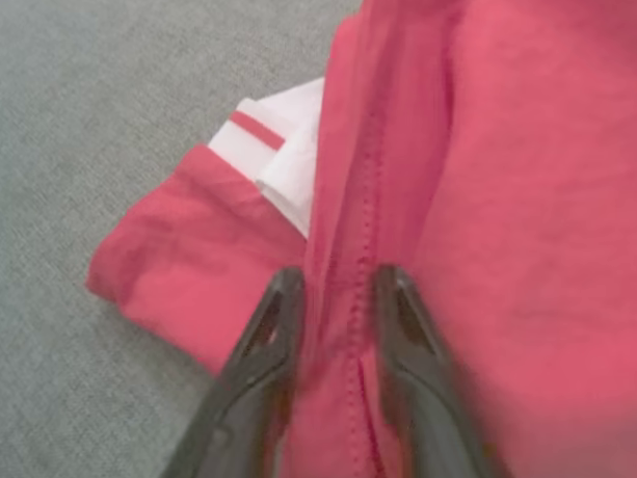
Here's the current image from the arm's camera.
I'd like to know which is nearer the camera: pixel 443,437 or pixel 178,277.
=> Going with pixel 443,437.
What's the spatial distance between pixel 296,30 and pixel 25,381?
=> It's about 5.3 inches.
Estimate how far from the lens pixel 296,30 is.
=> 6.9 inches.
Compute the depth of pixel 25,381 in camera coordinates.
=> 5.3 inches from the camera.
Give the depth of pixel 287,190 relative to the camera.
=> That's 4.3 inches.
